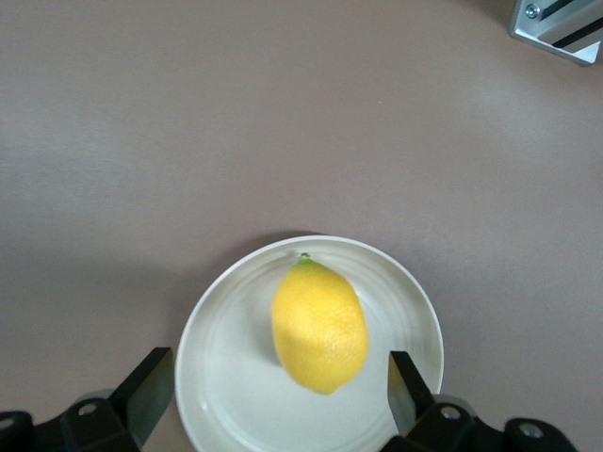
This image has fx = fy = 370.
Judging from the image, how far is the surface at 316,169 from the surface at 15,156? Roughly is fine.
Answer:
I'd say 21 cm.
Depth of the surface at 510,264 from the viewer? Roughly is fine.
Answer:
Roughly 31 cm from the viewpoint.
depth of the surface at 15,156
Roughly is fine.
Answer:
Estimated at 25 cm.
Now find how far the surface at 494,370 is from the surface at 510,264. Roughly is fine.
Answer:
They're about 9 cm apart.
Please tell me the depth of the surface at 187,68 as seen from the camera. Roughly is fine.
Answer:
I'd estimate 26 cm.
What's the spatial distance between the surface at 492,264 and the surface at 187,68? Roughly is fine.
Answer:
About 29 cm apart.
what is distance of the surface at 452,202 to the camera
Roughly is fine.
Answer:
I'd say 30 cm.
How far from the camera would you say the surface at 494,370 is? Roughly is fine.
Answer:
Looks like 31 cm.
